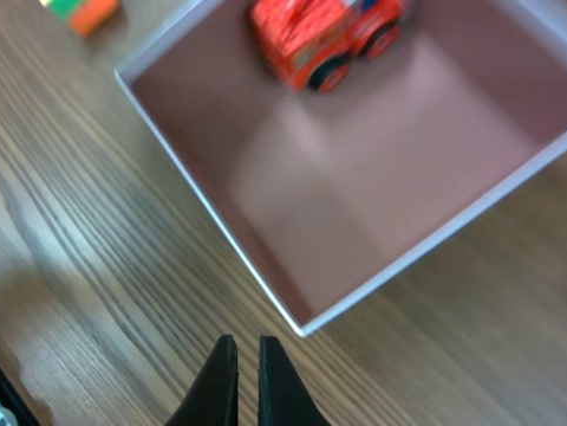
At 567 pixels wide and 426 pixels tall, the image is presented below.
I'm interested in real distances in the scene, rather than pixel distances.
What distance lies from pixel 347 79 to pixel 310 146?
5.9cm

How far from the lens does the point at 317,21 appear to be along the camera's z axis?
0.235m

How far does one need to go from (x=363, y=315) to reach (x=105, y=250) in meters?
0.214

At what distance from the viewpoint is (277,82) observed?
309mm

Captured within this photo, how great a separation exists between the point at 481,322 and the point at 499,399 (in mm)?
48

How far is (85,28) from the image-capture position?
1.095ft

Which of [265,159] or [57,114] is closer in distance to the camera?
[265,159]

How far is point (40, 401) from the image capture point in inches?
12.05

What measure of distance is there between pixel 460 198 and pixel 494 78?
0.080 m

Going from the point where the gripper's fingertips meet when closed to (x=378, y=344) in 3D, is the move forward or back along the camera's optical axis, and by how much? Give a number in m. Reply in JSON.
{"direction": "forward", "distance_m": 0.179}

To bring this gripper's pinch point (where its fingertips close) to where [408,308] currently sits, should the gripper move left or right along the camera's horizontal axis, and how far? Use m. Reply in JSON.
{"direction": "right", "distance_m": 0.094}

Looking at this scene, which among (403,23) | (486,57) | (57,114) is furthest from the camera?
(57,114)

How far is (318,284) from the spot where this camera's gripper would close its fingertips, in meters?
0.192

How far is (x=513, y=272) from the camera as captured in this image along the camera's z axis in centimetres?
26.7

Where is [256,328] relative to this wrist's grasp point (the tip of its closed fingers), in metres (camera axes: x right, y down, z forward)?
(-0.012, 0.052, 0.192)

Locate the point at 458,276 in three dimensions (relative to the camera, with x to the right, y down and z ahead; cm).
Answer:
(11.8, 4.3, 27.1)

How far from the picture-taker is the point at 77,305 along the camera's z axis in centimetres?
31.1

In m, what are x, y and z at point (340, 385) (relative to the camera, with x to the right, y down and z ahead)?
(0.040, 0.121, 0.273)

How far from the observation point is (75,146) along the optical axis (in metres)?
0.331

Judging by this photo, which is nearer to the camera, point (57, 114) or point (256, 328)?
point (256, 328)

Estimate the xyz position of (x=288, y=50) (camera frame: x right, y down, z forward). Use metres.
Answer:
(0.003, -0.099, 0.235)

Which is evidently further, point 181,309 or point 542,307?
point 181,309

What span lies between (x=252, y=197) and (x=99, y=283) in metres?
0.149

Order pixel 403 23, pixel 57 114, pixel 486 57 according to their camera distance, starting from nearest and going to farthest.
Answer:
pixel 486 57
pixel 403 23
pixel 57 114

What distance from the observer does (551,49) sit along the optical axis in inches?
8.22

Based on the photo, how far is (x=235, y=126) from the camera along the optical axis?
31.0cm

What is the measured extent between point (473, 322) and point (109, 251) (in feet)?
0.920
